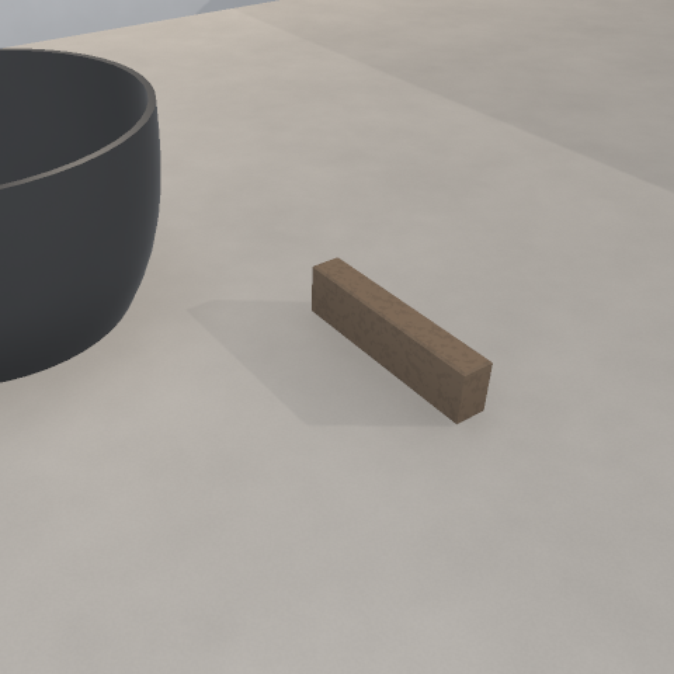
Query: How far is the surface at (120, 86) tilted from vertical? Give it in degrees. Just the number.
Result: 0
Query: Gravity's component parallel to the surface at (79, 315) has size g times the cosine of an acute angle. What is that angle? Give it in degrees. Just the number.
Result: 17
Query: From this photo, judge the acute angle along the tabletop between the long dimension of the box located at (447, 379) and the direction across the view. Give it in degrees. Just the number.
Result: 53
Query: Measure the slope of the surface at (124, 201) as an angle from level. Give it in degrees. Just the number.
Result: 88
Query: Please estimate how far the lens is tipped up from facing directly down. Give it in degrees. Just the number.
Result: 54
